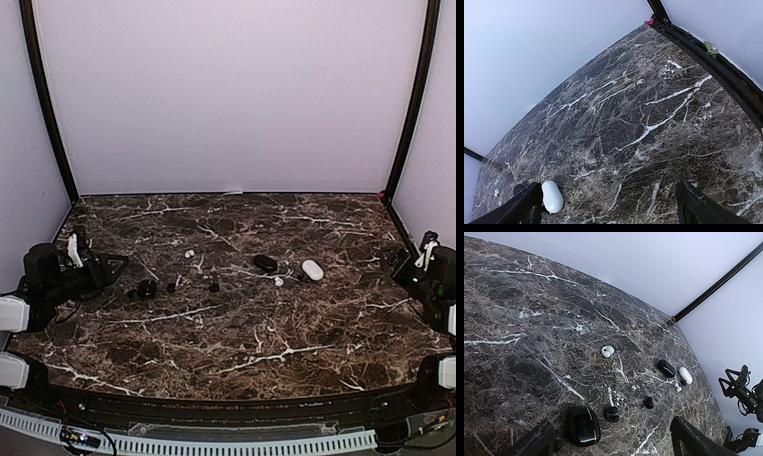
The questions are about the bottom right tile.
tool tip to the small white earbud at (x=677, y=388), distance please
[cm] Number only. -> 38.7
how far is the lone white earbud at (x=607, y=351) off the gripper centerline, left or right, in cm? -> 0.8 to the left
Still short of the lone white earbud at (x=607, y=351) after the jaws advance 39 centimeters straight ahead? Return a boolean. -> false
